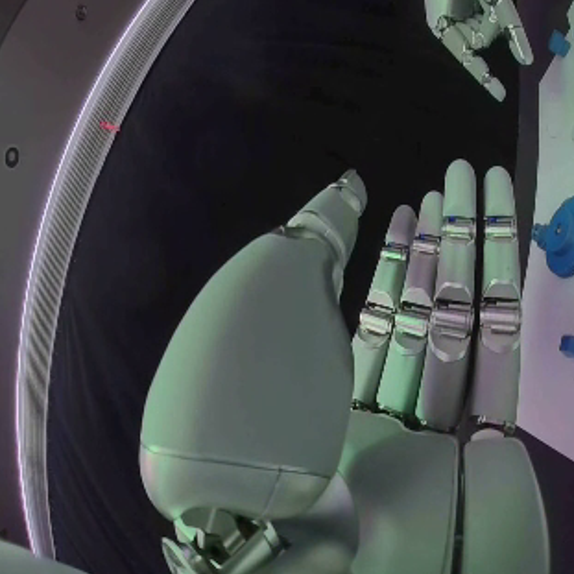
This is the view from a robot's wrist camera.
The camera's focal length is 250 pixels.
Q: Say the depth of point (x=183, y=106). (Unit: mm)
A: Estimated at 886 millimetres.
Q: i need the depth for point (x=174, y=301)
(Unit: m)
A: 0.759 metres or so.
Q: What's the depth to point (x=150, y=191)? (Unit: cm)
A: 88.3 centimetres from the camera.
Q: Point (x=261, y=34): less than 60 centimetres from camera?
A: no
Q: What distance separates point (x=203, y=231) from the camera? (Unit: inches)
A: Estimated at 29.3 inches.
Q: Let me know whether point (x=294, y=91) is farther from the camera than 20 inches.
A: yes
